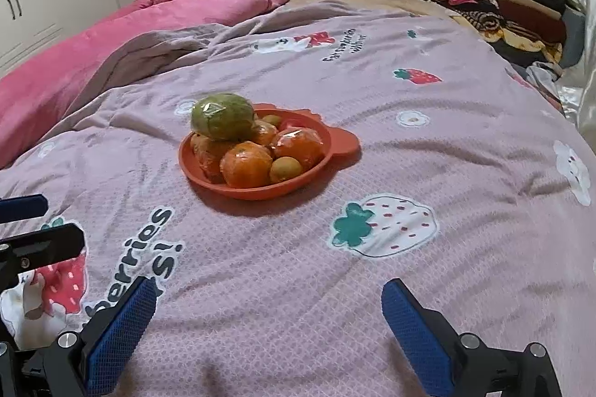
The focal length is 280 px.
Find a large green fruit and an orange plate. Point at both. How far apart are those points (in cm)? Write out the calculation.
Large green fruit: at (221, 117), depth ≈ 22.2 cm
Orange plate: at (339, 142), depth ≈ 23.0 cm
Difference in the image plane ≈ 10.0 cm
Depth difference = 23.0 - 22.2 = 0.8 cm
Straight-line distance = √(difference in the image plane² + depth difference²) = √(10.0² + 0.8²) = 10.0 cm
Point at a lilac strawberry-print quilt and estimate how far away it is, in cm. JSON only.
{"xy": [270, 376], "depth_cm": 13.0}
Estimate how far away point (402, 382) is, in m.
0.11
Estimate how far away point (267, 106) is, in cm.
31.5
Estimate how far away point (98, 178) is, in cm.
26.8
